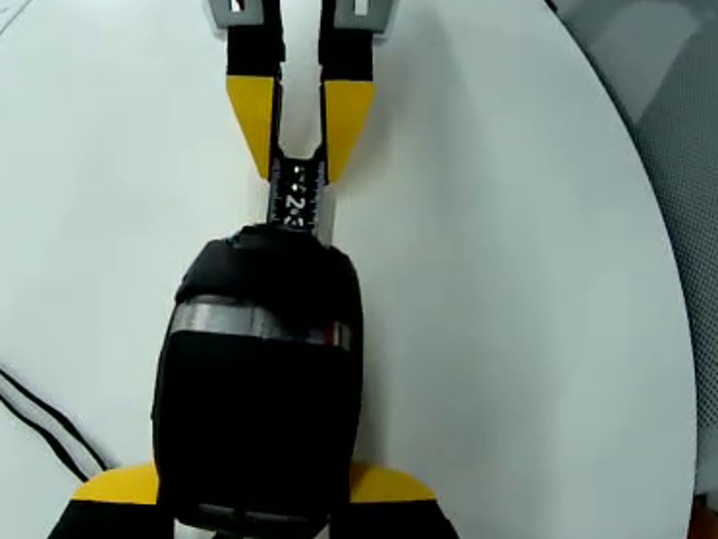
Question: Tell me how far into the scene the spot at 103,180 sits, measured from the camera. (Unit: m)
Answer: 0.180 m

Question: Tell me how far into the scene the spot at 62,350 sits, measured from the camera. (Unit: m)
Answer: 0.141 m

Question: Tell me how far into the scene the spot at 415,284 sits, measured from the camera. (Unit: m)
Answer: 0.180 m

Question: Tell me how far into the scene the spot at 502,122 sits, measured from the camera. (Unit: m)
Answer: 0.236 m

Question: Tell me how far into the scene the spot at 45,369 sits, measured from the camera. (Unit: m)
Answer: 0.136 m

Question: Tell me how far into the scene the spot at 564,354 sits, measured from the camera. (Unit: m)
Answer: 0.178 m

